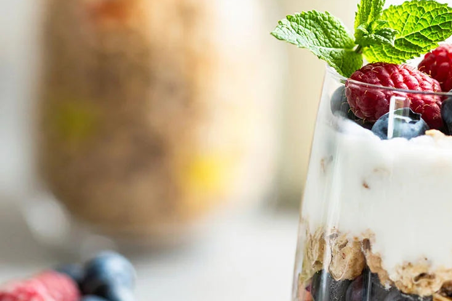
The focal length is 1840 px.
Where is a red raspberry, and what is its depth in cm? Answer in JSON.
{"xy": [399, 80], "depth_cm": 38.9}
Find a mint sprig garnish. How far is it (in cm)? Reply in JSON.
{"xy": [372, 32], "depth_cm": 40.4}
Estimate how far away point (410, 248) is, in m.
0.379
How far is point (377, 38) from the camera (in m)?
0.402
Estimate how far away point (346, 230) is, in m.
0.390
